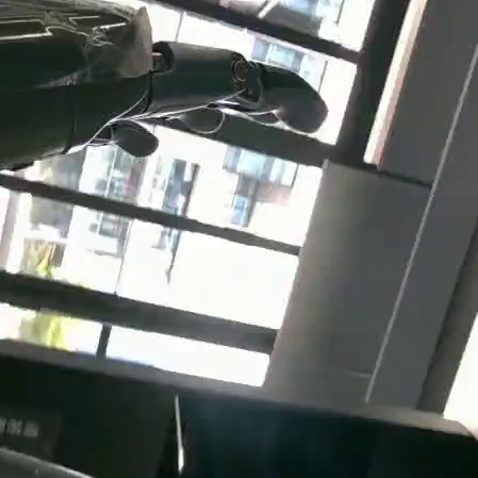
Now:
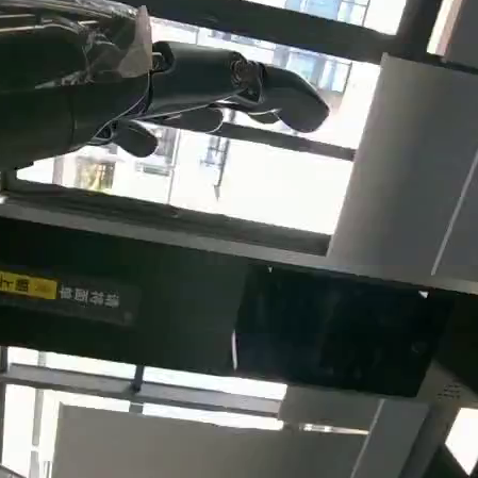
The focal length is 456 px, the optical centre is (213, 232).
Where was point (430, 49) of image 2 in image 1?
[366, 159]
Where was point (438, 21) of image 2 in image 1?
[372, 135]
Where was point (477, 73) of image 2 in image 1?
[407, 182]
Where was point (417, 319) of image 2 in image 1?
[346, 450]
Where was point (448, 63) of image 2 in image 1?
[383, 171]
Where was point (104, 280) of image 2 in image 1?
[25, 409]
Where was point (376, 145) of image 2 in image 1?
[319, 244]
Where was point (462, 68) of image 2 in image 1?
[395, 177]
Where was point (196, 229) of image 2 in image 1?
[142, 319]
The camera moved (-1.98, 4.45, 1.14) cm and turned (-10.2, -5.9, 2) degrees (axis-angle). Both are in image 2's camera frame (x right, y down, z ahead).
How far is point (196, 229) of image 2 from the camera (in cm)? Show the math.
In image 1: (142, 319)
Lens distortion: small
With the camera's turn undone = (142, 319) rotated by (10.2, 5.9, -2) degrees = (192, 238)
Shift in y = 238 - 229 = 9 px, too small to triangulate
Depth by eye: about 208.2 cm
